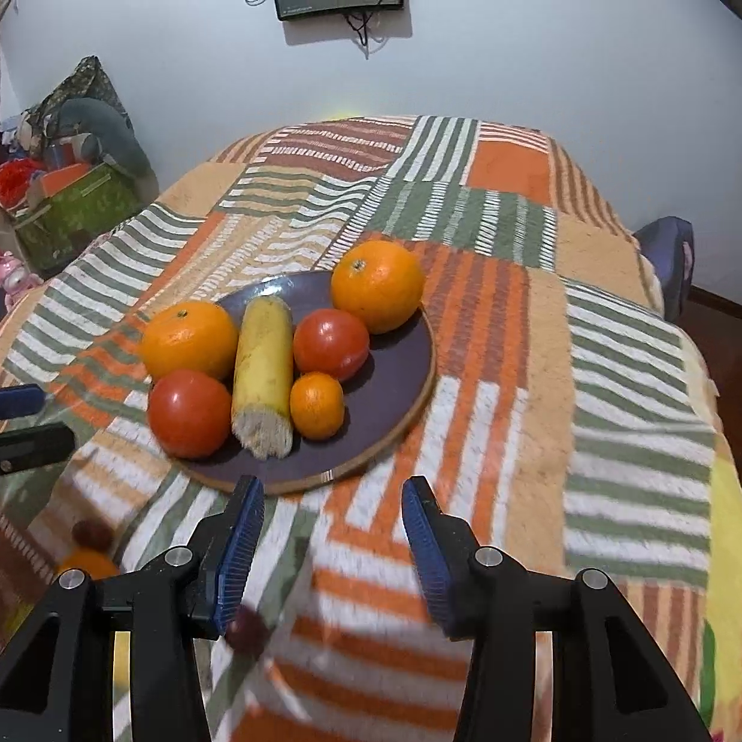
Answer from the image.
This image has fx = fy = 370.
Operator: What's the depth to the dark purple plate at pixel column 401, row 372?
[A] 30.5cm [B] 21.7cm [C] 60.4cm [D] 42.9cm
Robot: B
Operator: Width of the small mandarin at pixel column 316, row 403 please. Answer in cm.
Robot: 2.9cm.
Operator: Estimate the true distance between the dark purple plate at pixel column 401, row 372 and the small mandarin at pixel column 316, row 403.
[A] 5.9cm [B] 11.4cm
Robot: A
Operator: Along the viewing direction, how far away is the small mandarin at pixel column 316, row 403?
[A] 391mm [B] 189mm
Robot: B
